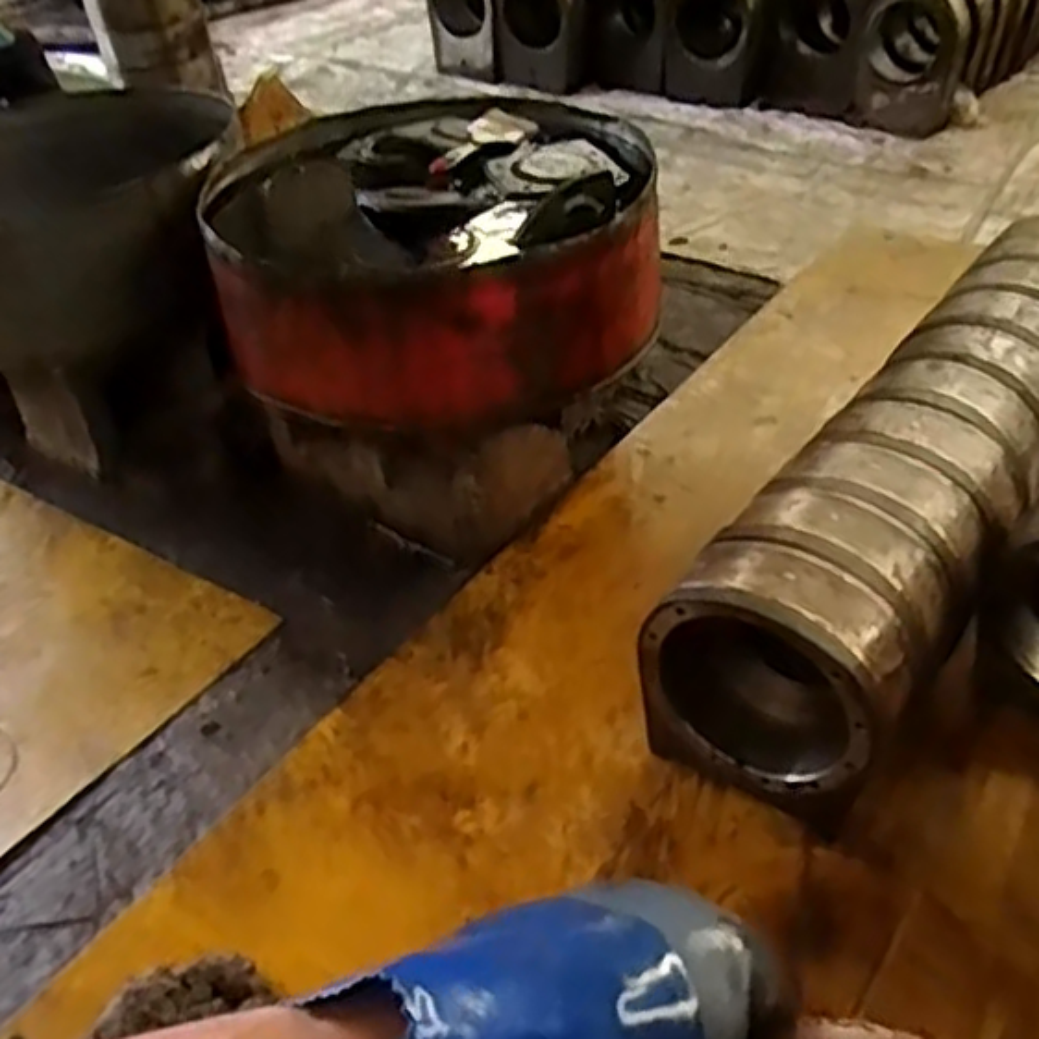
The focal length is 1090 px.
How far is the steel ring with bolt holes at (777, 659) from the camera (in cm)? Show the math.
Opposite edges: (648, 615), (895, 724)
Actual size ≈ 25.1 cm
Size in pixels = √((895 - 648)² + (724 - 615)²) = 270 px
Distance = focal length · actual size / size in pixels = 1090 · 25.1 / 270 = 101.3 cm
